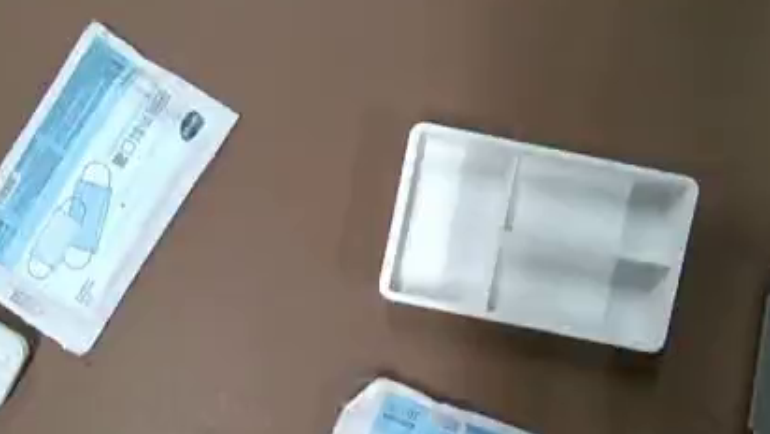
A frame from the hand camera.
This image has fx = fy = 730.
Operator: What is the longest dimension of the white compartment tray near <514, 232>?
1. 0.477 metres
2. 0.236 metres
Robot: 2
Operator: The white compartment tray near <514, 232>: how wide?
1. 0.144 metres
2. 0.266 metres
Robot: 1
